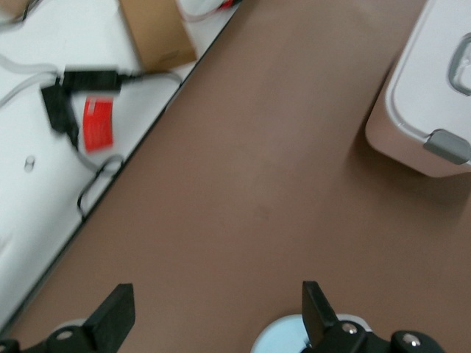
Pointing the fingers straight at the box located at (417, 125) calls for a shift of 11.3 inches right and 4.8 inches up.
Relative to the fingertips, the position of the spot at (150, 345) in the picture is lower.
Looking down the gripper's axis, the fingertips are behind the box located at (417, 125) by 11.2 inches.
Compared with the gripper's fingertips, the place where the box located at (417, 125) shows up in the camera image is higher.
